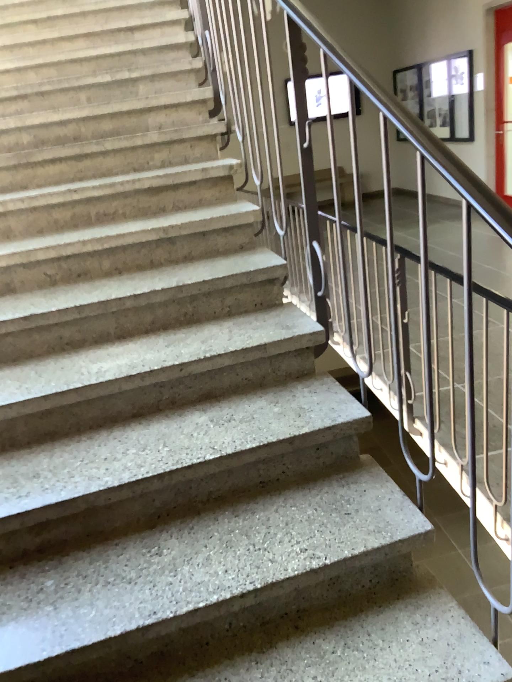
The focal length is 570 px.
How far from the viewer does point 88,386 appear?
65.4 inches

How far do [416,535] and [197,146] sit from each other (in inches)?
78.5

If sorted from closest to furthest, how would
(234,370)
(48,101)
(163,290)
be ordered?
(234,370)
(163,290)
(48,101)

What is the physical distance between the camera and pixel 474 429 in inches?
45.0

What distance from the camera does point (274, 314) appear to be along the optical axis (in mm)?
2025

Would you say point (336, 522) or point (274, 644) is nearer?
point (274, 644)

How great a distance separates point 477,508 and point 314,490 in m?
0.47

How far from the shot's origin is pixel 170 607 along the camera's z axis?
1.24 metres

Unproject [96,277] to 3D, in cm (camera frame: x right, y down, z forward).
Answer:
(-60, -21, 216)

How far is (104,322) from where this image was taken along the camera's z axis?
1932 millimetres

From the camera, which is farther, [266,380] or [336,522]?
[266,380]

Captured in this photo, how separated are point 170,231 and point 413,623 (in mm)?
1548

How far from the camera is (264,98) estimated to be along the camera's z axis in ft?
6.42

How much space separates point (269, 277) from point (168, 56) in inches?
74.7

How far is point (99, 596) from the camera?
1.29 meters

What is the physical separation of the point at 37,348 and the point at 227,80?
4.65 ft

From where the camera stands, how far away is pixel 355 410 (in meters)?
1.61

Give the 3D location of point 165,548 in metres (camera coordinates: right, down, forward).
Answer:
(-0.22, 0.53, 1.40)

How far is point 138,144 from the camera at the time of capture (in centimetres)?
266

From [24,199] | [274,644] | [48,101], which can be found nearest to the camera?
[274,644]

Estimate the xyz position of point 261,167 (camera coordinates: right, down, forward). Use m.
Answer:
(0.02, -0.61, 2.12)

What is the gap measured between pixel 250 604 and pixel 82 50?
126 inches
